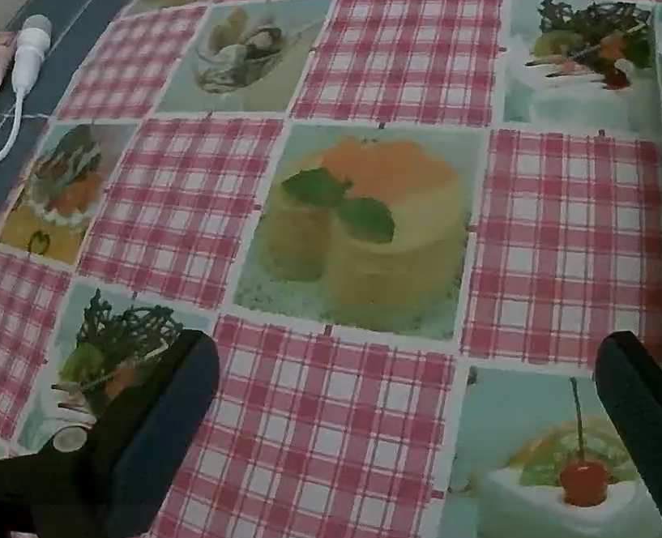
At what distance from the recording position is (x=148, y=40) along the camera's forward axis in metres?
0.387

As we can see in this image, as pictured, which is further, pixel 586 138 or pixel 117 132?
pixel 117 132

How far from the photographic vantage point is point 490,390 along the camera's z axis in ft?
0.658

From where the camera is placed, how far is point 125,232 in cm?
30.0

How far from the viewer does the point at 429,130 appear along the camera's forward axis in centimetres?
26.1

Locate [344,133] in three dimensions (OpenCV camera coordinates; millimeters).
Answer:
(7, -77, 277)

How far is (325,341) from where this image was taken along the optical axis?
0.763 feet

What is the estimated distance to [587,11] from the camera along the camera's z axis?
26.0 centimetres

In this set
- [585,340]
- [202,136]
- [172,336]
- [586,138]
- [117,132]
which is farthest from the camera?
[117,132]

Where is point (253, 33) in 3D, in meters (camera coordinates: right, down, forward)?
(-0.063, -0.174, 0.343)

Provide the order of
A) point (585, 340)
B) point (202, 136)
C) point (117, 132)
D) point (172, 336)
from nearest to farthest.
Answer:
point (585, 340) → point (172, 336) → point (202, 136) → point (117, 132)

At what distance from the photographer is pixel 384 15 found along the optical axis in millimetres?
309

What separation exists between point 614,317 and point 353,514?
0.142m

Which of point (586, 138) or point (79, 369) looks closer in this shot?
point (586, 138)

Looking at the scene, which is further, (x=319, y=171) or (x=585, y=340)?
(x=319, y=171)

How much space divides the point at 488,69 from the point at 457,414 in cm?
19.5

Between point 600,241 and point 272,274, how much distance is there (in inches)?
6.40

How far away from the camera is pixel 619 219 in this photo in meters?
0.208

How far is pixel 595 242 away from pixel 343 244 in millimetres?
123

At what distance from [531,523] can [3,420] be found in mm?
315

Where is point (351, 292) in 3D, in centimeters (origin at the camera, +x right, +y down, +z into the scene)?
(1.0, 1.1, 23.8)

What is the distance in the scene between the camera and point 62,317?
290 mm

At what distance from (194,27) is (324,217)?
9.23 inches
